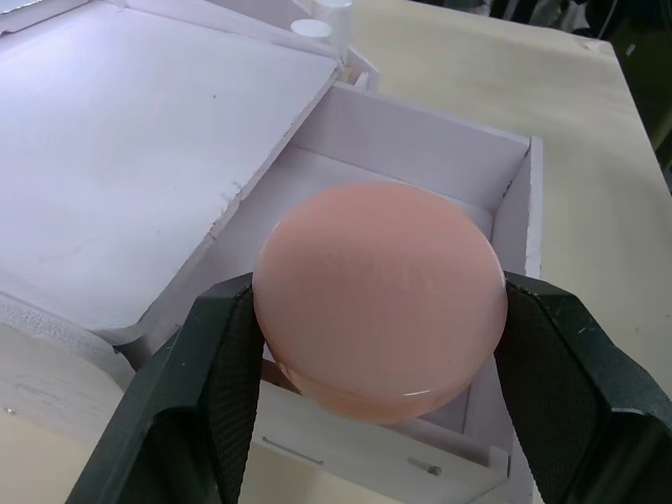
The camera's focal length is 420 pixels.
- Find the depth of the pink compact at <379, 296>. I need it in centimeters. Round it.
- About 9 cm from the camera.
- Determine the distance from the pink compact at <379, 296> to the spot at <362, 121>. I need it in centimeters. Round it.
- Looks like 13 cm.
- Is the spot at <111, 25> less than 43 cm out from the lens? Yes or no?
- Yes
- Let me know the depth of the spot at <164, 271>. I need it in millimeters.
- Around 101 mm.
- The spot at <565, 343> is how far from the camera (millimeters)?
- 66 mm.
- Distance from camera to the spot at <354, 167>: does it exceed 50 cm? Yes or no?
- No
